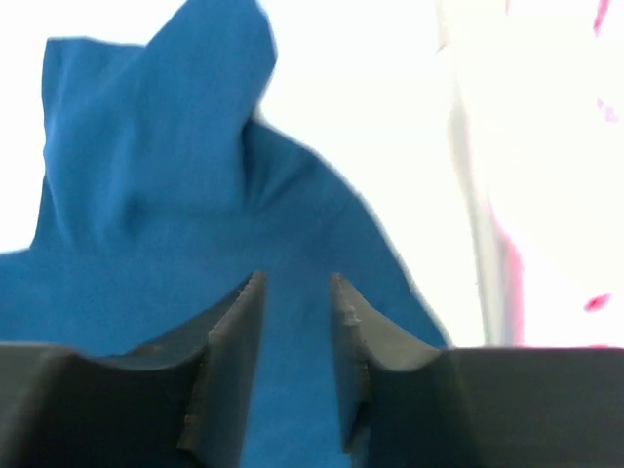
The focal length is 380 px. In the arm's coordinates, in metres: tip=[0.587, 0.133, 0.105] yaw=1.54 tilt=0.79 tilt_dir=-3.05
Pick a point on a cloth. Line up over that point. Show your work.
Cloth: at (172, 197)
Spot straight below the gripper: (319, 253)
Gap right in the image ≈ -0.090 m
Gap up in the image ≈ 0.033 m
Image right, in the arm's axes = (cos(yaw), sin(yaw)) = (cos(1.54), sin(1.54)) = (0.031, 1.000)
Image up, in the arm's axes = (-sin(yaw), cos(yaw)) = (-1.000, 0.031)
Move = gap right * image right + gap up * image up = -0.090 * (0.031, 1.000) + 0.033 * (-1.000, 0.031) = (-0.036, -0.089) m
Goal = tip + move = (0.587, 0.133) + (-0.036, -0.089) = (0.551, 0.044) m
Length of the move = sqrt((-0.036)^2 + (-0.089)^2) = 0.096 m
Already lined up (within 0.02 m)? 0.096 >= 0.02, so no
